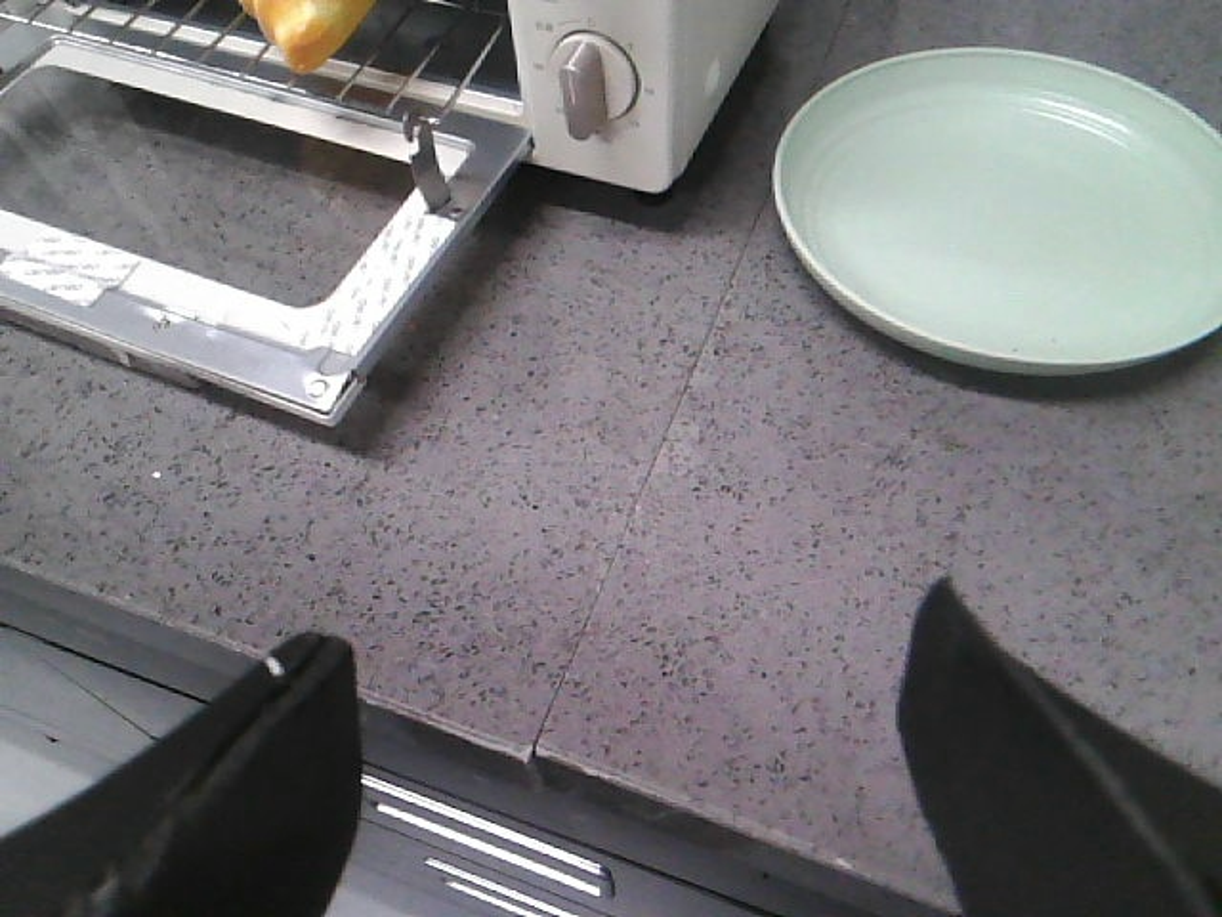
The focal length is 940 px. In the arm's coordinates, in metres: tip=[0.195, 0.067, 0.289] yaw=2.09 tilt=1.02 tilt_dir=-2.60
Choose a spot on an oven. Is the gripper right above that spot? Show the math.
Oven: at (231, 220)
Going straight down, the gripper lands: below the picture
Error right in the picture ≈ -0.185 m
Error up in the picture ≈ 0.305 m
Picture right, in the arm's axes = (cos(yaw), sin(yaw)) = (cos(2.09), sin(2.09)) = (-0.496, 0.868)
Picture up, in the arm's axes = (-sin(yaw), cos(yaw)) = (-0.868, -0.496)
Move = error right × picture right + error up × picture up = -0.185 × (-0.496, 0.868) + 0.305 × (-0.868, -0.496) = (-0.173, -0.312) m
New position = tip + move = (0.195, 0.067) + (-0.173, -0.312) = (0.022, -0.245) m
Distance to move = √((-0.173)² + (-0.312)²) = 0.357 m
Lined up (within 0.02 m)? 0.357 ≥ 0.02, so no
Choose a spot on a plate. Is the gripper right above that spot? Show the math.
Plate: at (1012, 209)
Going straight down, the gripper lands: below the picture
Error right in the picture ≈ 0.168 m
Error up in the picture ≈ 0.288 m
Picture right, in the arm's axes = (cos(yaw), sin(yaw)) = (cos(2.09), sin(2.09)) = (-0.496, 0.868)
Picture up, in the arm's axes = (-sin(yaw), cos(yaw)) = (-0.868, -0.496)
Move = error right × picture right + error up × picture up = 0.168 × (-0.496, 0.868) + 0.288 × (-0.868, -0.496) = (-0.333, 0.003) m
New position = tip + move = (0.195, 0.067) + (-0.333, 0.003) = (-0.138, 0.070) m
Distance to move = √((-0.333)² + 0.003²) = 0.333 m
Lined up (within 0.02 m)? 0.333 ≥ 0.02, so no
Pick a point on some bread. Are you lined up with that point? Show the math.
Bread: at (308, 29)
Going straight down, the gripper lands: below the picture
Error right in the picture ≈ -0.120 m
Error up in the picture ≈ 0.304 m
Picture right, in the arm's axes = (cos(yaw), sin(yaw)) = (cos(2.09), sin(2.09)) = (-0.496, 0.868)
Picture up, in the arm's axes = (-sin(yaw), cos(yaw)) = (-0.868, -0.496)
Move = error right × picture right + error up × picture up = -0.120 × (-0.496, 0.868) + 0.304 × (-0.868, -0.496) = (-0.204, -0.255) m
New position = tip + move = (0.195, 0.067) + (-0.204, -0.255) = (-0.009, -0.188) m
Distance to move = √((-0.204)² + (-0.255)²) = 0.327 m
Lined up (within 0.02 m)? 0.327 ≥ 0.02, so no
